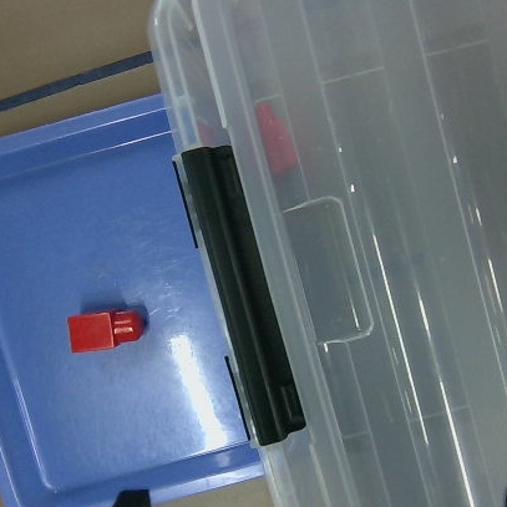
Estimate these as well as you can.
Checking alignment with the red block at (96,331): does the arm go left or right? left
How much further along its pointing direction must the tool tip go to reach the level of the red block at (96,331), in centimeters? 32.9
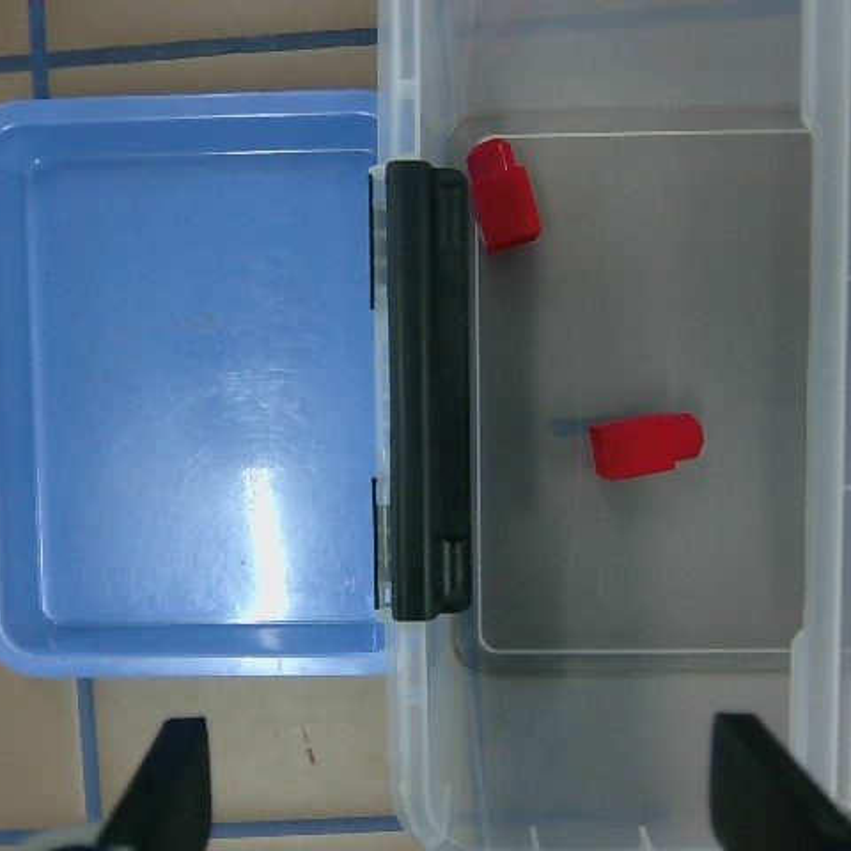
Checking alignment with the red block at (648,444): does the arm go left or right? right
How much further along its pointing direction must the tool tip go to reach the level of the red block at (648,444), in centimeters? 30.0
